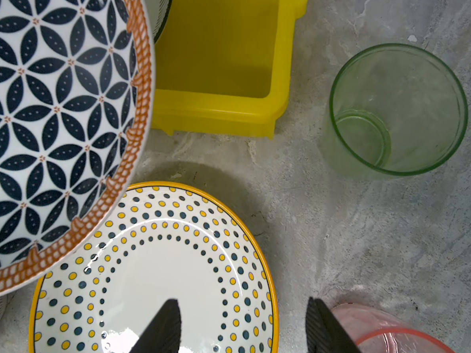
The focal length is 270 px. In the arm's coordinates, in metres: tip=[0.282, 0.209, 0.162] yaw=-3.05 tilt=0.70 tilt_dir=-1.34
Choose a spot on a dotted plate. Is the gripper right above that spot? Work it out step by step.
Dotted plate: at (177, 248)
Spot straight below the gripper: (256, 265)
Gap right in the picture ≈ -0.075 m
Gap up in the picture ≈ 0.011 m
Picture right, in the arm's axes = (cos(yaw), sin(yaw)) = (cos(-3.05), sin(-3.05)) = (-0.996, -0.091)
Picture up, in the arm's axes = (-sin(yaw), cos(yaw)) = (0.091, -0.996)
Move = gap right * picture right + gap up * picture up = -0.075 * (-0.996, -0.091) + 0.011 * (0.091, -0.996) = (0.076, -0.004) m
Target = tip + move = (0.282, 0.209) + (0.076, -0.004) = (0.358, 0.205) m
Distance to move = sqrt(0.076^2 + (-0.004)^2) = 0.076 m
Lined up (within 0.02 m)? 0.076 >= 0.02, so no
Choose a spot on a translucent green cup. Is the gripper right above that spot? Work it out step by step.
Translucent green cup: at (394, 131)
Spot straight below the gripper: (256, 265)
Gap right in the picture ≈ 0.126 m
Gap up in the picture ≈ 0.108 m
Picture right, in the arm's axes = (cos(yaw), sin(yaw)) = (cos(-3.05), sin(-3.05)) = (-0.996, -0.091)
Picture up, in the arm's axes = (-sin(yaw), cos(yaw)) = (0.091, -0.996)
Move = gap right * picture right + gap up * picture up = 0.126 * (-0.996, -0.091) + 0.108 * (0.091, -0.996) = (-0.116, -0.119) m
Target = tip + move = (0.282, 0.209) + (-0.116, -0.119) = (0.166, 0.090) m
Distance to move = sqrt((-0.116)^2 + (-0.119)^2) = 0.166 m
Lined up (within 0.02 m)? 0.166 >= 0.02, so no
